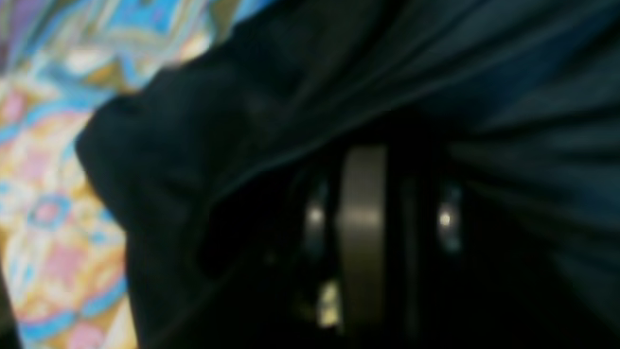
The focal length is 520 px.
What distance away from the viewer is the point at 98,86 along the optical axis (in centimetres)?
19.8

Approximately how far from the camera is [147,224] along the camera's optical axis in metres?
0.160

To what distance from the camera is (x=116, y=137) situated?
0.554 ft

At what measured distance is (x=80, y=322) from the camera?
17.6 cm

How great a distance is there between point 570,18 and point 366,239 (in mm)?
80

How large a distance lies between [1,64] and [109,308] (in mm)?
107

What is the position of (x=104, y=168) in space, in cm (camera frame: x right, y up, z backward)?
(-6.0, 0.1, -16.8)

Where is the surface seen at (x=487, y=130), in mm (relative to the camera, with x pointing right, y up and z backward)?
(46, 11, -129)

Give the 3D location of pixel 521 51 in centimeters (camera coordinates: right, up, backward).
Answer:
(5.3, 3.1, -12.5)

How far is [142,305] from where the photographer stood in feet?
0.508

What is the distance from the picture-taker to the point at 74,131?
7.71 inches

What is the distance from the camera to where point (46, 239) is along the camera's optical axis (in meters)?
0.189

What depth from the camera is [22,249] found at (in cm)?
19.2

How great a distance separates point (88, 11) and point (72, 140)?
0.162 ft

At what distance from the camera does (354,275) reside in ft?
0.311
